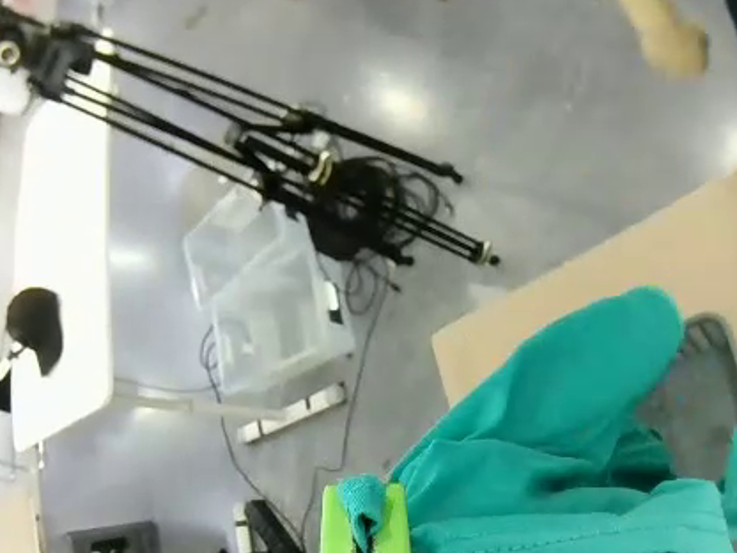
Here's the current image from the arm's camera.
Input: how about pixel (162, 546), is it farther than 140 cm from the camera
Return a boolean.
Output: true
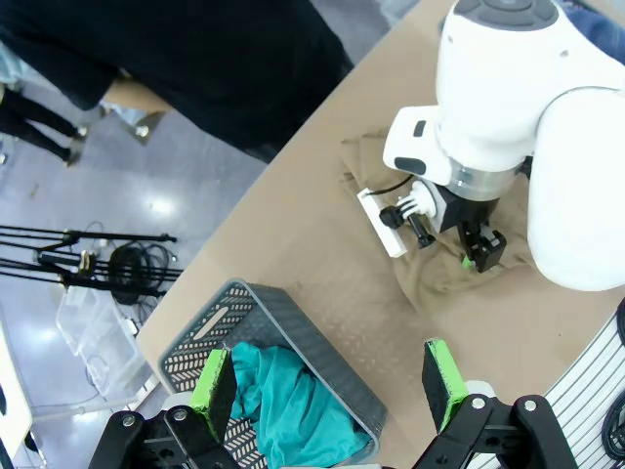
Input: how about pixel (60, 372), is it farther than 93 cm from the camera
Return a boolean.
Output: true
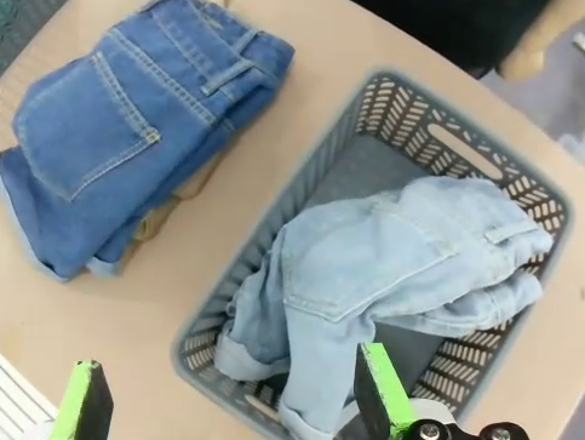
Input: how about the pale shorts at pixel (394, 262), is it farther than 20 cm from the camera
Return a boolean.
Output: true
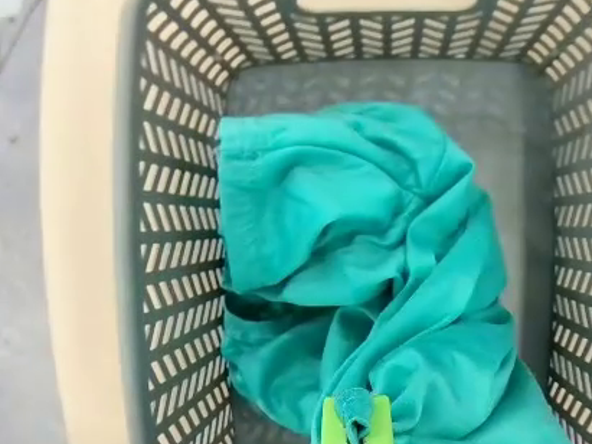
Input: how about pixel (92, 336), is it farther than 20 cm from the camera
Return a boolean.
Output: true
